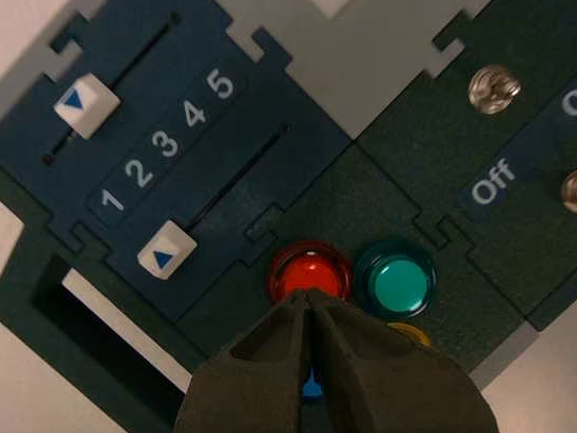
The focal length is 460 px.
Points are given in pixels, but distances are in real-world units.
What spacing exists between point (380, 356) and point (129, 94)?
13.1cm

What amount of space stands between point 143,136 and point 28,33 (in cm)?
13.4

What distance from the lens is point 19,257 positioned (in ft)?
0.57

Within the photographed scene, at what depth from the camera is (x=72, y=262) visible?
17.3 centimetres

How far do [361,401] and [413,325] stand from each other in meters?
0.11

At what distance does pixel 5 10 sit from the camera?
24.3 centimetres

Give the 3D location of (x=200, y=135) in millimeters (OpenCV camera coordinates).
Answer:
(-33, -30, 170)

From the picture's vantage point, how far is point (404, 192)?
0.18 meters

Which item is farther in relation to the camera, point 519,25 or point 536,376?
point 536,376

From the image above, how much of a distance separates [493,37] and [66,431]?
30.4 cm

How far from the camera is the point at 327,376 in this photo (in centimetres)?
11.4

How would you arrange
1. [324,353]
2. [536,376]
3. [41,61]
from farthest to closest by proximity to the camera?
[536,376] → [41,61] → [324,353]

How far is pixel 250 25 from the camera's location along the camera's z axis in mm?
168

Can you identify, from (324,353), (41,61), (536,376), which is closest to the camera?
(324,353)

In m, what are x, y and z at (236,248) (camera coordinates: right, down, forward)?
(-0.020, 0.012, 0.176)

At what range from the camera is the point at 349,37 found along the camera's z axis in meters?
0.17

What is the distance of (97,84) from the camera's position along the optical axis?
0.523 feet

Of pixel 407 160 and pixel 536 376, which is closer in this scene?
pixel 407 160

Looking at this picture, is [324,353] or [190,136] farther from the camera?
[190,136]

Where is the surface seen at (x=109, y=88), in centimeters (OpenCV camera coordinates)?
(-6.5, -4.7, 16.7)

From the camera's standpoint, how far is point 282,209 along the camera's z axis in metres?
0.17

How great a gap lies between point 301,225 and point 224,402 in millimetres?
107

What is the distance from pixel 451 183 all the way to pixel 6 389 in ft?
0.90
